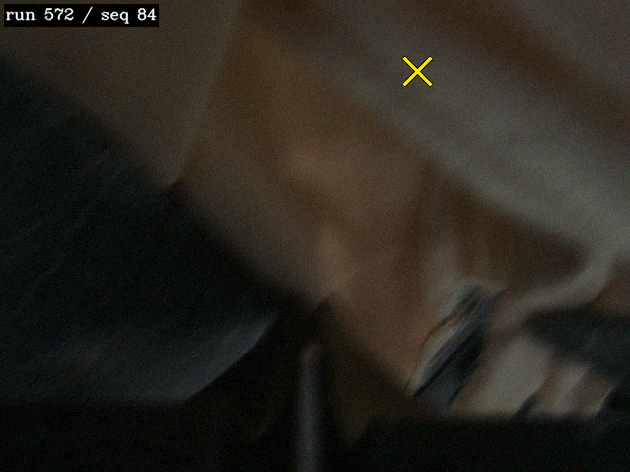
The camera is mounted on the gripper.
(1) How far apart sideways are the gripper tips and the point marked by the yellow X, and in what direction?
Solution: 0.7 inches to the right.
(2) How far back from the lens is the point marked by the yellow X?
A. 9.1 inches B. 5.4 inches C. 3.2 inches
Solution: C.
